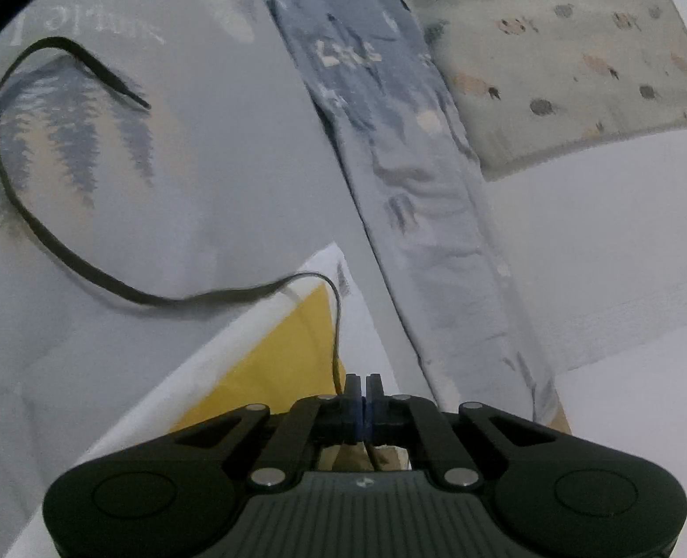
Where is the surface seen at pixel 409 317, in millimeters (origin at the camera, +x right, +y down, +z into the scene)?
(117, 68, 574)

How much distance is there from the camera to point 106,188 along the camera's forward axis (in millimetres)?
119

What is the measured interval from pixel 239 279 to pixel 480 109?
1.15 metres

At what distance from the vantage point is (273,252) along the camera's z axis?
0.797 feet

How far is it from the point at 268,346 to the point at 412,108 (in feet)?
2.31

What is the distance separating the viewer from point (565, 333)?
1.26 m

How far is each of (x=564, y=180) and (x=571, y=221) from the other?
172 mm

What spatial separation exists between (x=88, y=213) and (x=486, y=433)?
0.551 feet

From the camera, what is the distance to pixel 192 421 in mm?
119

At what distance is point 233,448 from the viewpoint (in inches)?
2.75

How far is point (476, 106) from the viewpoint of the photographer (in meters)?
1.00

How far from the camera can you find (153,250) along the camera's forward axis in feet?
0.46

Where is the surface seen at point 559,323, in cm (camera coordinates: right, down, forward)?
(98.0, 19.1, 125.3)

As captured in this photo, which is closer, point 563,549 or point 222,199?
point 563,549

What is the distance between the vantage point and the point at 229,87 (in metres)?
0.24

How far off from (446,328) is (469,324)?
80mm

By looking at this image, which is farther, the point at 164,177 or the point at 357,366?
the point at 357,366

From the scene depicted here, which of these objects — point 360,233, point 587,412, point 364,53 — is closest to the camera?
point 360,233

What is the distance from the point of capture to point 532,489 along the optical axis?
4.7cm

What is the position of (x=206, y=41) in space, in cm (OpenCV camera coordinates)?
(-12.4, -21.1, 21.6)

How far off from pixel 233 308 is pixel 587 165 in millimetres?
1398

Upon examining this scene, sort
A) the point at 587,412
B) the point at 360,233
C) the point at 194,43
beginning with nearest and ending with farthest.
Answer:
the point at 194,43, the point at 360,233, the point at 587,412

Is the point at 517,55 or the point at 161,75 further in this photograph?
the point at 517,55
